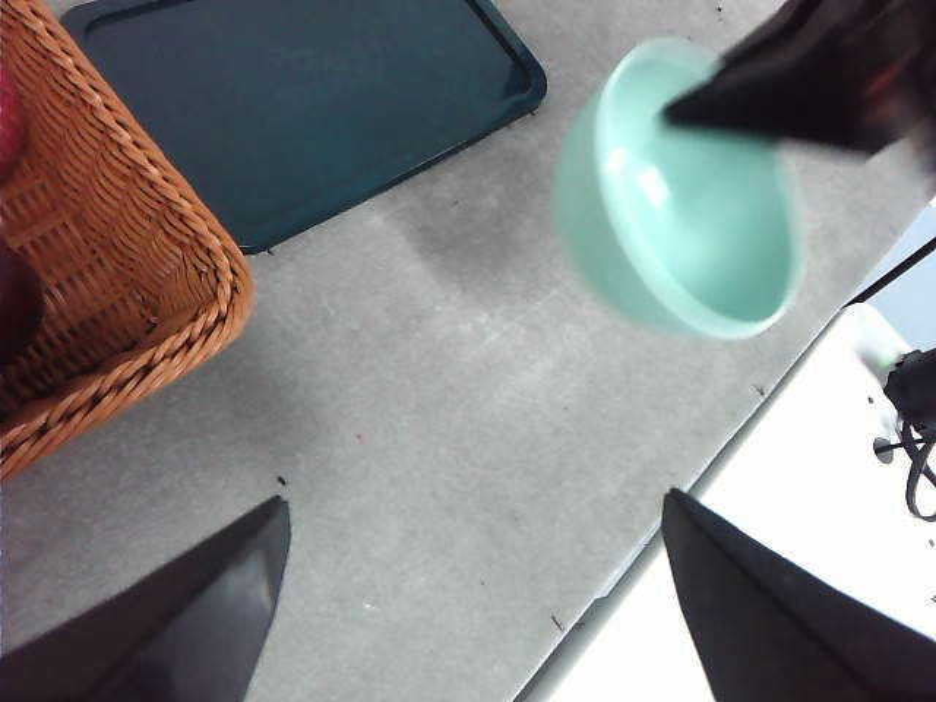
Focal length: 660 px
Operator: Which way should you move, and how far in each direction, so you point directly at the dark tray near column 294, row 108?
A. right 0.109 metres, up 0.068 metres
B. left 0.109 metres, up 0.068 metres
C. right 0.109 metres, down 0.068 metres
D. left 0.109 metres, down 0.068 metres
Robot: B
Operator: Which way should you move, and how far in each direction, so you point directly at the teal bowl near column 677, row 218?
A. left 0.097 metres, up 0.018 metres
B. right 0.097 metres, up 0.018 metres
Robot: B
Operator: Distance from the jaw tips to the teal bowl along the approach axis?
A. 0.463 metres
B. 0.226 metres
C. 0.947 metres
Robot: B
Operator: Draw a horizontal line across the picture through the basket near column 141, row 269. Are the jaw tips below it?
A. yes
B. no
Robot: A
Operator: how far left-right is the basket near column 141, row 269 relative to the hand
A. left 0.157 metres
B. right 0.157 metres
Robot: A
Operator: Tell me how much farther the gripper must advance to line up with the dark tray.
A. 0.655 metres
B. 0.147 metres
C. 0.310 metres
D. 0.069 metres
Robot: C
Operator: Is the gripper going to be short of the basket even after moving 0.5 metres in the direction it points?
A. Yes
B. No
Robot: B
